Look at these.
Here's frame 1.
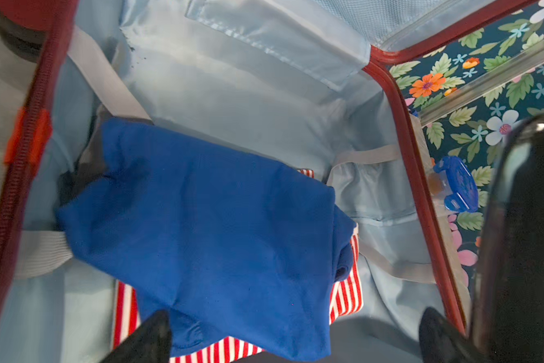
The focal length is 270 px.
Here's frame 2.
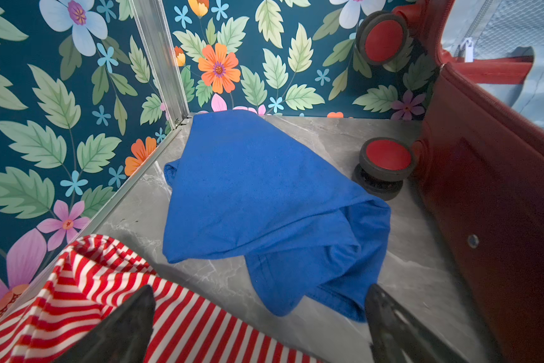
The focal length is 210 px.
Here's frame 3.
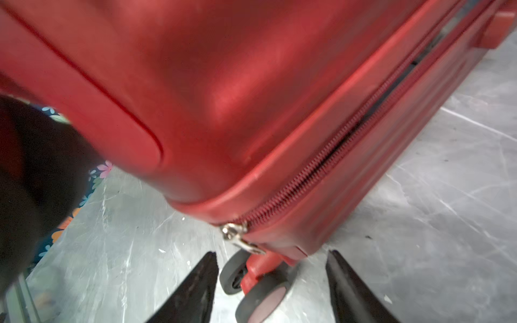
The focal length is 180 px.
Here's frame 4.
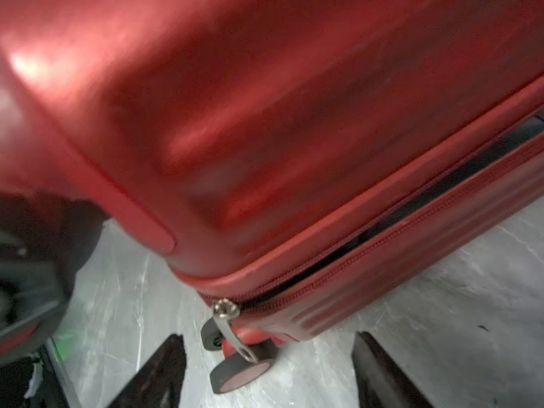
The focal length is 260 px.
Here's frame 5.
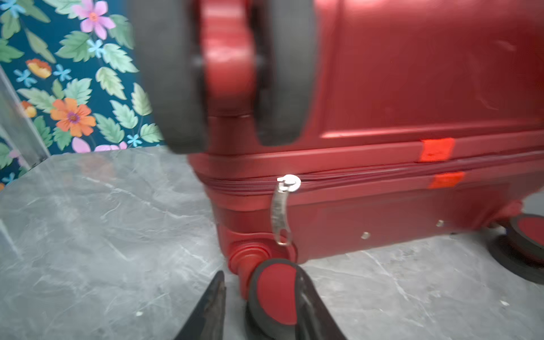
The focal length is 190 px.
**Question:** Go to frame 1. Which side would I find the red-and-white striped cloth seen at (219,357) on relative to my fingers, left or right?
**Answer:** Left.

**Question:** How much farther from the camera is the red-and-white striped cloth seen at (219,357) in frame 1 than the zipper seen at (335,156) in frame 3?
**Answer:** 0.155 meters.

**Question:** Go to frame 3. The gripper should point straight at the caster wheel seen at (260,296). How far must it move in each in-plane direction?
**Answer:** Left: 0.007 meters, down: 0.072 meters.

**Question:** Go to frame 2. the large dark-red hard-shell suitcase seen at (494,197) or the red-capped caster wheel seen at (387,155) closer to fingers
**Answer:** The large dark-red hard-shell suitcase.

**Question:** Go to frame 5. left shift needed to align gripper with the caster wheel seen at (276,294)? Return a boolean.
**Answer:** False

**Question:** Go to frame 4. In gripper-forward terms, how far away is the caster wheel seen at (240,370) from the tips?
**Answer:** 0.059 meters.

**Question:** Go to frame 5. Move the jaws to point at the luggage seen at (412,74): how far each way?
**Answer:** Right: 0.099 meters, up: 0.086 meters.

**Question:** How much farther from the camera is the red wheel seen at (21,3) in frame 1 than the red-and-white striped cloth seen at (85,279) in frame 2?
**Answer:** 0.063 meters.

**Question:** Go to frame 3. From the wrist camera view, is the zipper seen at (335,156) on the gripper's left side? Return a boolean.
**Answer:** False

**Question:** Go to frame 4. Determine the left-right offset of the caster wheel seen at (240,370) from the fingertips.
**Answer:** Left: 0.018 meters.

